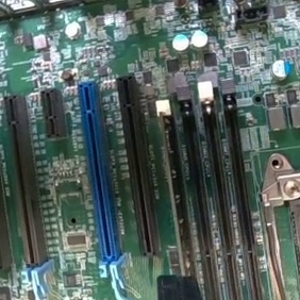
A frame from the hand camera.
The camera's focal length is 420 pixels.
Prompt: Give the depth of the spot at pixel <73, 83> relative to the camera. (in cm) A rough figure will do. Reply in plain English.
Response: Maybe 22 cm.

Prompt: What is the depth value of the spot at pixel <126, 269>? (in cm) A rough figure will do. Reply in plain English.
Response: About 22 cm.

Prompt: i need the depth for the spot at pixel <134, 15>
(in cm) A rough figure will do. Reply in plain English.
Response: Close to 21 cm.

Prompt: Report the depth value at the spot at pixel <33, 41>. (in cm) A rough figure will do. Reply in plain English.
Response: I'd say 22 cm.

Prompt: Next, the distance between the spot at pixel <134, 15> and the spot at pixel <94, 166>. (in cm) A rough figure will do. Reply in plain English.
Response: ~8 cm

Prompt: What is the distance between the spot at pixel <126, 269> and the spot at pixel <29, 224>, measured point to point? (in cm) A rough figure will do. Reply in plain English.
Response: Just about 6 cm.

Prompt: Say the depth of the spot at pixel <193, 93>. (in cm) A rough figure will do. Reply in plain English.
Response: The camera is 21 cm from the spot at pixel <193, 93>.

